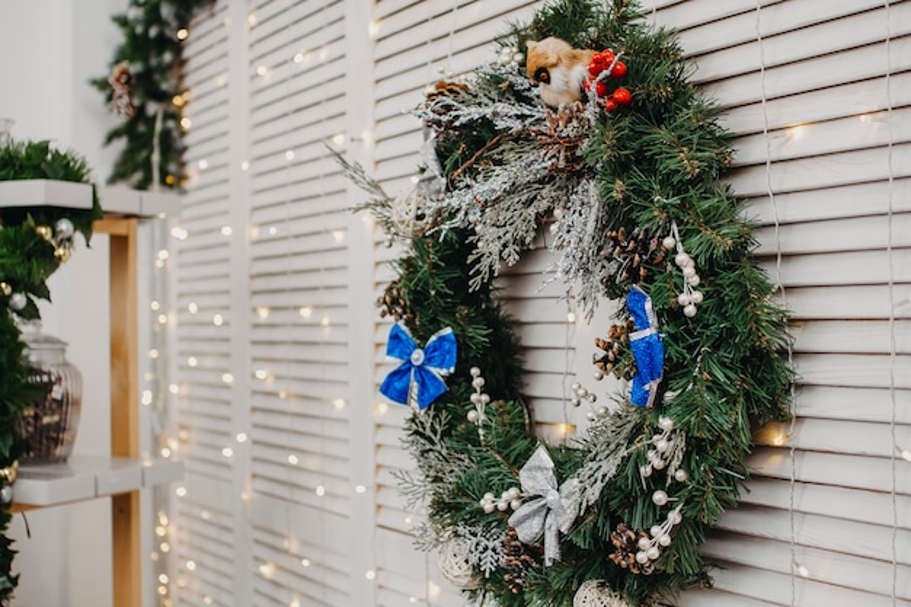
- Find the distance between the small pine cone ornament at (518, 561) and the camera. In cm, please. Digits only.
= 120.2
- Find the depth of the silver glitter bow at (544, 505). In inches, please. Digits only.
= 46.1
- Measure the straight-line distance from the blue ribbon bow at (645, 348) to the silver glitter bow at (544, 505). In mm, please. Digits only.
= 175
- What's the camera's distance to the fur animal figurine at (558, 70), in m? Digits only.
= 1.162
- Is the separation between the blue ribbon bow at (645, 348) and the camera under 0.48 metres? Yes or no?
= No.
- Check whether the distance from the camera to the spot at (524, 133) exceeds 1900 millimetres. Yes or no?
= No.
